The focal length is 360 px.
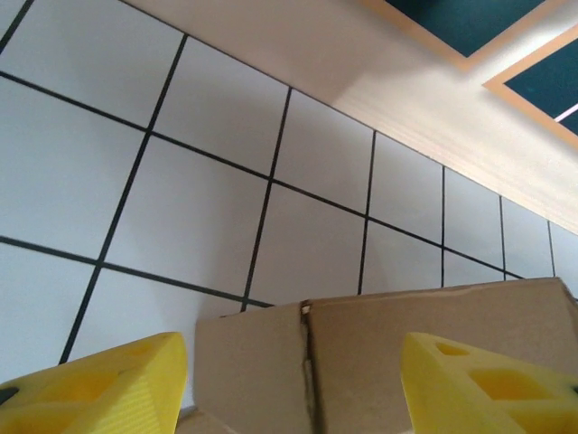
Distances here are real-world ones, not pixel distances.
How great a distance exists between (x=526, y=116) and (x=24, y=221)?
0.396 m

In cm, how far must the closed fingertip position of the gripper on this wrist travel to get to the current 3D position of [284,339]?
4.3

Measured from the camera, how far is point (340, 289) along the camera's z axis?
299mm

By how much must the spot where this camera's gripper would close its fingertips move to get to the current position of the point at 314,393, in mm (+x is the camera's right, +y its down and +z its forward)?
(8, 23, 22)

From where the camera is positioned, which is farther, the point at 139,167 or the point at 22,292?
the point at 139,167

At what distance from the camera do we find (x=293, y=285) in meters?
0.281

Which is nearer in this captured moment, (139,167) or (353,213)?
(139,167)

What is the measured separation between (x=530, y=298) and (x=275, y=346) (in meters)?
0.123

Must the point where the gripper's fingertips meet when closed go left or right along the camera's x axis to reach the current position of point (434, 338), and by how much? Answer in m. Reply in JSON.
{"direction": "right", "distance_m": 0.034}

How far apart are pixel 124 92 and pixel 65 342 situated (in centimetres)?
17.2

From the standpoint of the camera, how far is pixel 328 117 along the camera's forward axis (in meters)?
0.343

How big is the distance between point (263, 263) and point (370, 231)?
114mm

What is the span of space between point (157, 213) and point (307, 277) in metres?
0.124

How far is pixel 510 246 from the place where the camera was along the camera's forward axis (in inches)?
16.72

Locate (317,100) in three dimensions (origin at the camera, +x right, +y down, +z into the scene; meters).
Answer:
(0.029, -0.113, 0.343)

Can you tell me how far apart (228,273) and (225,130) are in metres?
0.115

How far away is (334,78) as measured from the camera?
31.5cm

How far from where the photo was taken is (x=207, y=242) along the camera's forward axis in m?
0.258

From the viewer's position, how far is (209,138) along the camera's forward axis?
0.281m

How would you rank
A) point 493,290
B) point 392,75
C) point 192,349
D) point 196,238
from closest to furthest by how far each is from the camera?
point 493,290, point 192,349, point 196,238, point 392,75

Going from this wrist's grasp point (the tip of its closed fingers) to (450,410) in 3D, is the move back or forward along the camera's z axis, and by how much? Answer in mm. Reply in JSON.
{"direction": "back", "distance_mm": 27}

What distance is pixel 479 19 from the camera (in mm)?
244

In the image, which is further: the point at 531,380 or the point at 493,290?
the point at 493,290

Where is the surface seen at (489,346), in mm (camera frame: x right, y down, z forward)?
(85, 54, 149)

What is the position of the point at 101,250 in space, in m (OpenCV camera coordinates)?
(-0.118, 0.020, 0.226)

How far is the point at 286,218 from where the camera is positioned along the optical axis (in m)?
0.294

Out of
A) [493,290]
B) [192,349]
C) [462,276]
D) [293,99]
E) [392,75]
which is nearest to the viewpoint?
[493,290]
